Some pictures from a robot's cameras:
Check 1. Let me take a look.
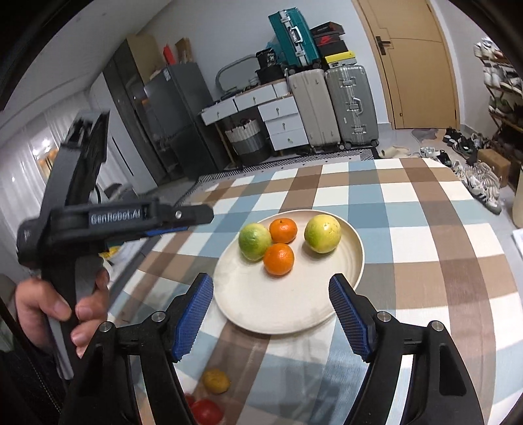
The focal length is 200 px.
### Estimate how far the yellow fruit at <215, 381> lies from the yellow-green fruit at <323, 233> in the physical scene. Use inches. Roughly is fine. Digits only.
8

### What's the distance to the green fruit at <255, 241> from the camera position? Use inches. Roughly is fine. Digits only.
11

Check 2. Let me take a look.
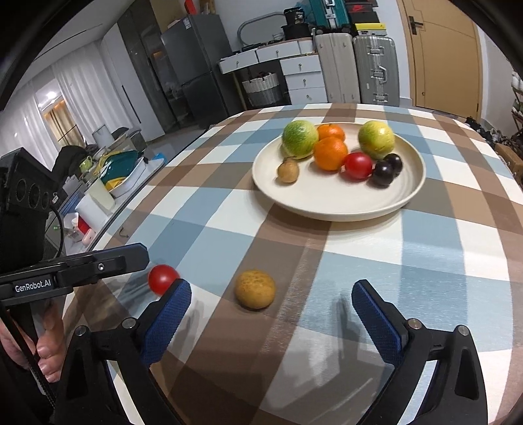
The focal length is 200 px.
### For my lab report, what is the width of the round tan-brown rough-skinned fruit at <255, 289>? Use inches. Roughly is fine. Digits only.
1

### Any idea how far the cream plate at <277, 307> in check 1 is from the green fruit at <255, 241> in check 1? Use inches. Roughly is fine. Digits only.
4

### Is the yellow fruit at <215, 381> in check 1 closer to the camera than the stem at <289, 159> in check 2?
yes

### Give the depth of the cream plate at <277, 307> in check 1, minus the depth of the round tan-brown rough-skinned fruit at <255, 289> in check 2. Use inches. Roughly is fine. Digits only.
4

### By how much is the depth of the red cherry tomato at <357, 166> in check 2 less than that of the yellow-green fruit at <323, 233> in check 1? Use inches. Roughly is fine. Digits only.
2

